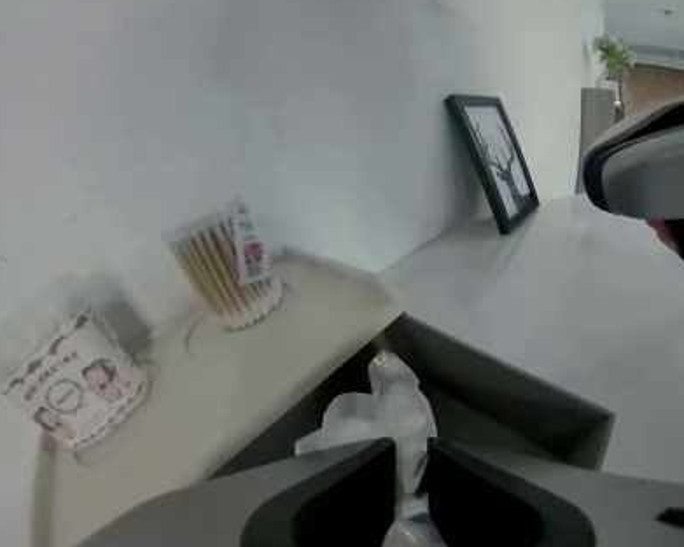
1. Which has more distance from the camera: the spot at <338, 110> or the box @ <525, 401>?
The spot at <338, 110>
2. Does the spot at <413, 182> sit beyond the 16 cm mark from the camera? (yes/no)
Yes
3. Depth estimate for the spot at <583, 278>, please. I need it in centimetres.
20.9 cm
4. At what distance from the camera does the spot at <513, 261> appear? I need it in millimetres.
270 mm
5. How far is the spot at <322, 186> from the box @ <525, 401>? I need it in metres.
0.239 m
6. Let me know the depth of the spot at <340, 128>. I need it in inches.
9.8 in
